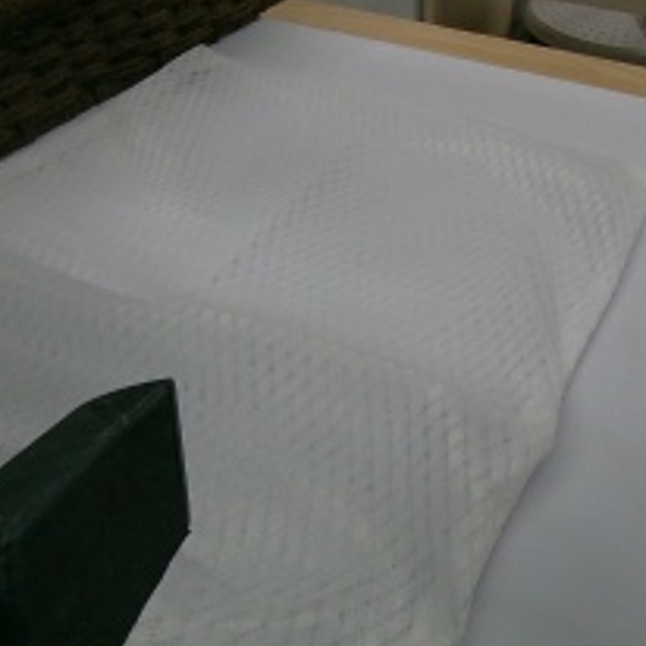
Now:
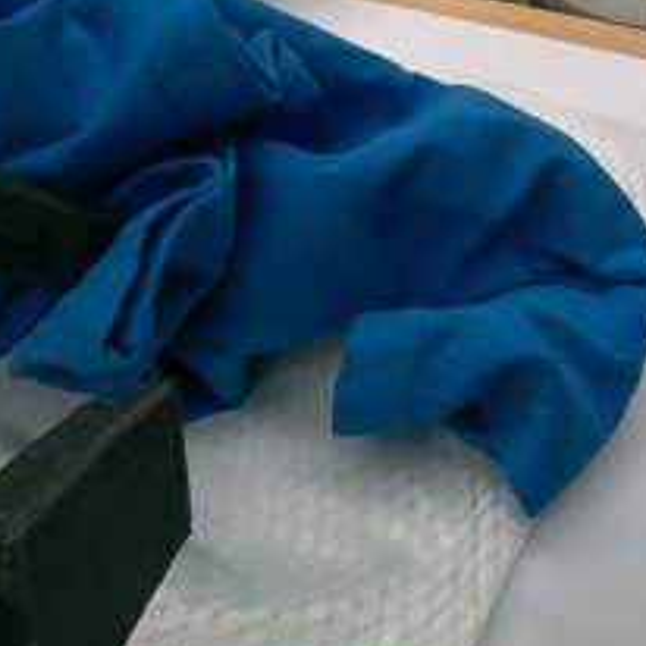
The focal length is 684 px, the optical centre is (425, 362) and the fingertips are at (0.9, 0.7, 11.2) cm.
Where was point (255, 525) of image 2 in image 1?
[247, 538]
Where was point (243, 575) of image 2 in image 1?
[234, 587]
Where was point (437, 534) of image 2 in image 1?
[416, 546]
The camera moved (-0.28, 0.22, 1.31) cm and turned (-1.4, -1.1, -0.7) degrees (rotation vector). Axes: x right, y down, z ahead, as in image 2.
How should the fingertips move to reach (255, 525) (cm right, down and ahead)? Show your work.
Match in image 1: (247, 538)
Lens distortion: small
Without the rotation = (247, 538) rotated by (1.4, 1.1, 0.7) degrees = (260, 517)
Shift in y = 517 − 525 = -8 px, too small to triangulate
Estimated depth ≈ 17.9 cm
Right of the camera = (x − centre x) × depth / focal length = (255 − 425) × 17.9 / 684 = -4.4 cm
Down from the camera = (y − centre y) × depth / focal length = (525 − 362) × 17.9 / 684 = 4.3 cm
From the fingertips = (right, down, depth) − fingertips = (-4.4, 4.3, 17.9) − (0.9, 0.7, 11.2) = (-5.3, 3.6, 6.7) cm
If I closed now, would that point be between the fingertips? no
